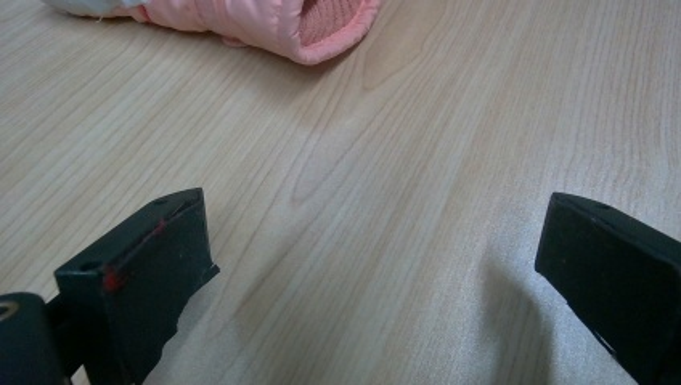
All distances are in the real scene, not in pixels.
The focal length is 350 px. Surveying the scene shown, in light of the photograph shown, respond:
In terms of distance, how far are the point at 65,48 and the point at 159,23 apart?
55mm

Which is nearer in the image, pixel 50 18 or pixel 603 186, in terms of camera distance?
pixel 603 186

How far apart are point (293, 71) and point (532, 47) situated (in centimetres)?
10.6

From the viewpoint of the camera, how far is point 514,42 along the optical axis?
15.5 centimetres

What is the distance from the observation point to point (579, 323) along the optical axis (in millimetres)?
96

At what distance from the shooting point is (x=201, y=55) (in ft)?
0.559

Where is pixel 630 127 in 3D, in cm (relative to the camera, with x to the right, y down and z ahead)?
(10.6, -2.4, 12.6)

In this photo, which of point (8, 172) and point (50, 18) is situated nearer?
point (8, 172)

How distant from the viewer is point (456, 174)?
12.3 centimetres

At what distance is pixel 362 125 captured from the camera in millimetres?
138

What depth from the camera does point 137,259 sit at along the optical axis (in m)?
0.063

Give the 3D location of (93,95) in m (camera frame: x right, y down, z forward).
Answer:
(-0.116, -0.046, 0.163)

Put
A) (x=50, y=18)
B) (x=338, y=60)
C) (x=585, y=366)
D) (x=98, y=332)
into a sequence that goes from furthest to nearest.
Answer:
(x=50, y=18), (x=338, y=60), (x=585, y=366), (x=98, y=332)

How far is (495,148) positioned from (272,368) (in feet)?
0.342

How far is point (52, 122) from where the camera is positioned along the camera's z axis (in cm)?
15.6

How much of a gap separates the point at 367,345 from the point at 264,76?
0.121m

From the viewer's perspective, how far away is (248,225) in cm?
12.0

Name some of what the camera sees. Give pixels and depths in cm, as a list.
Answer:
- pink cuff [322,24]: 15.1 cm
